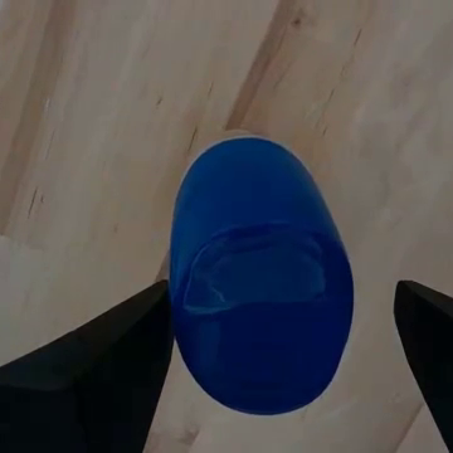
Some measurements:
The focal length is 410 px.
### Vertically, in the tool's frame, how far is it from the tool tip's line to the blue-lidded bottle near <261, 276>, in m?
0.018 m up

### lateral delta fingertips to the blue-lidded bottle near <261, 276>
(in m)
0.009 m left

